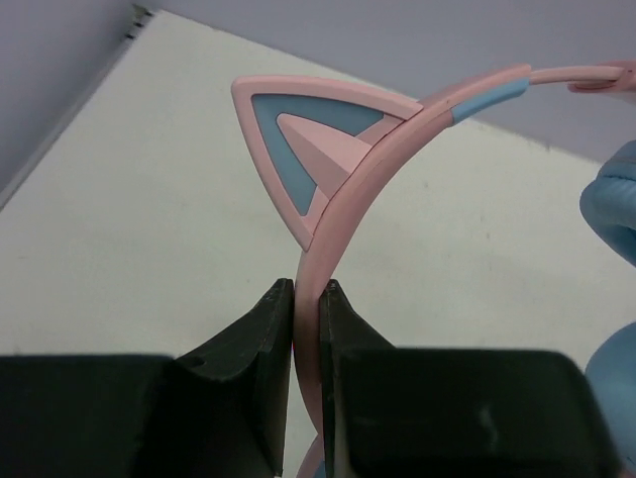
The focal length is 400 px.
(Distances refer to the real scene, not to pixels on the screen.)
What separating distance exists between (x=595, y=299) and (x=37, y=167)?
725 millimetres

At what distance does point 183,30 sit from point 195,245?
14.30 inches

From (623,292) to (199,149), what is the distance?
0.606m

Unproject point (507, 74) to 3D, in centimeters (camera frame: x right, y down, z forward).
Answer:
(5.1, -4.4, 10.5)

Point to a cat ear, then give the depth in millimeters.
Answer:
[304, 148], 112 millimeters

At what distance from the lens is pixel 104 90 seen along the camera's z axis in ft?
1.743

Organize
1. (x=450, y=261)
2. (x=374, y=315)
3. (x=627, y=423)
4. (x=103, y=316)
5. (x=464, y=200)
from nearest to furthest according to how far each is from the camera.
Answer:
1. (x=627, y=423)
2. (x=103, y=316)
3. (x=374, y=315)
4. (x=450, y=261)
5. (x=464, y=200)

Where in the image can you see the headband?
(344,188)

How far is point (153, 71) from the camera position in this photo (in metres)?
0.560

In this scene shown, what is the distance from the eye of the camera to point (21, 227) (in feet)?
1.415

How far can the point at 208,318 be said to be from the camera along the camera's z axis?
1.392ft

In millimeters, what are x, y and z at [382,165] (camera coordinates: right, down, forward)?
(18, -21, 111)

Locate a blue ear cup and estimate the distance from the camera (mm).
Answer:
(617, 203), 140 mm

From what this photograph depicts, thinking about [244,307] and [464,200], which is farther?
[464,200]

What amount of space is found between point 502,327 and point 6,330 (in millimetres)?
541

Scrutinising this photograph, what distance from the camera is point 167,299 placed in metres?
0.426

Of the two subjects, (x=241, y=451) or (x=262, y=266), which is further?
(x=262, y=266)

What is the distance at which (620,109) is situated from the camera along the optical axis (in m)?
0.550

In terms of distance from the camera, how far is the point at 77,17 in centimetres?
51.8

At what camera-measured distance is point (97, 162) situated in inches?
18.98
